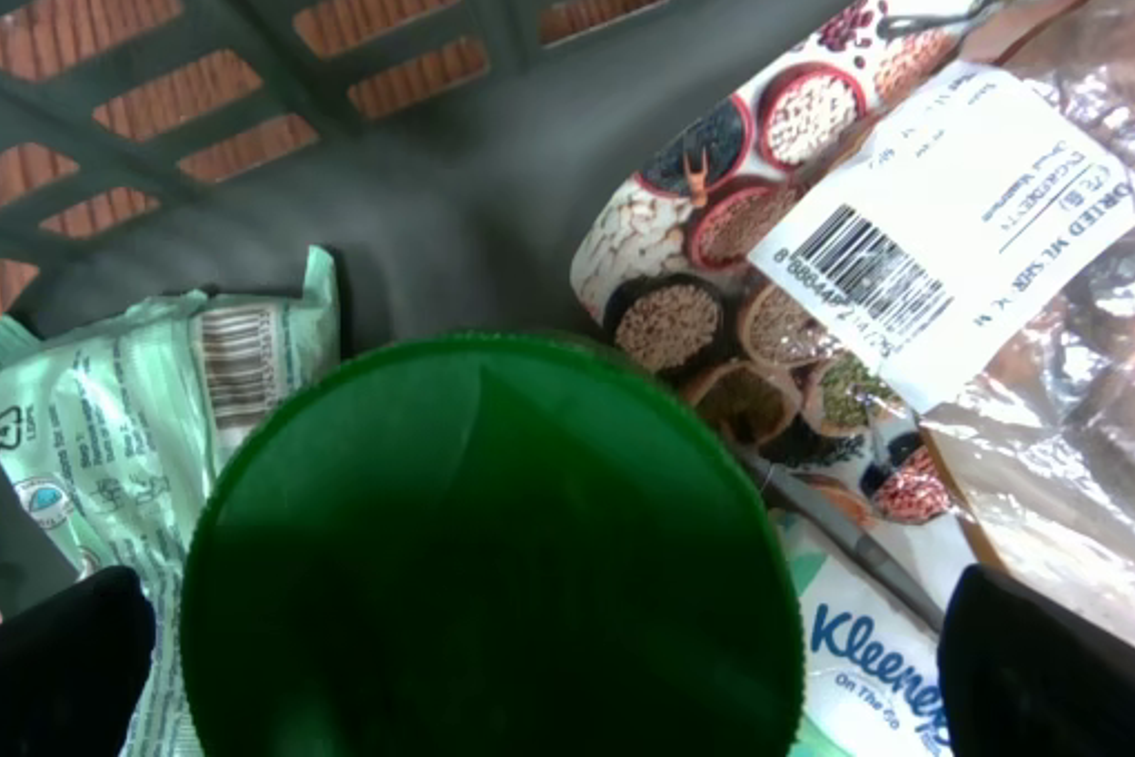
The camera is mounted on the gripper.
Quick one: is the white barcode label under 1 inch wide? no
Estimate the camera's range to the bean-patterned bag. about 5.2 inches
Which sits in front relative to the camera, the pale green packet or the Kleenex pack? the Kleenex pack
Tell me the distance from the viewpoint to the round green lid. about 3.0 inches
